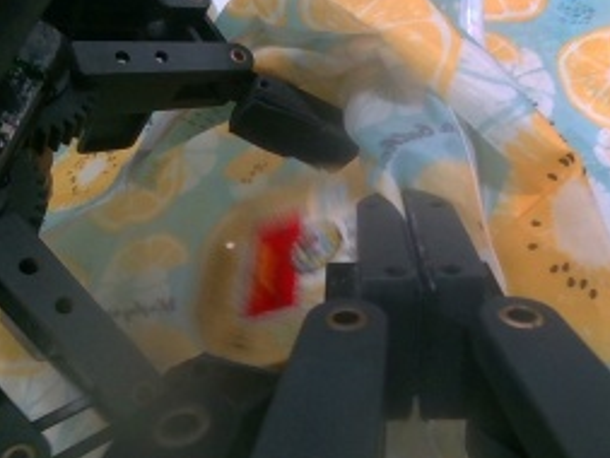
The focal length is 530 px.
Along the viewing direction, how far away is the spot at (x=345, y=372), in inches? It's about 2.4 inches away.
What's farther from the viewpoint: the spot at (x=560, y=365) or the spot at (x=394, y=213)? The spot at (x=394, y=213) lies farther out.
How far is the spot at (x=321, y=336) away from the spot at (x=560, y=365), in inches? I'd say 1.1 inches.
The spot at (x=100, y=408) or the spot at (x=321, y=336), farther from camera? The spot at (x=100, y=408), by depth.
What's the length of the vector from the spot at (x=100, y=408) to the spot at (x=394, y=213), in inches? Somewhere around 2.7 inches.
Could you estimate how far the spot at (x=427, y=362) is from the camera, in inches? I'd say 3.1 inches.
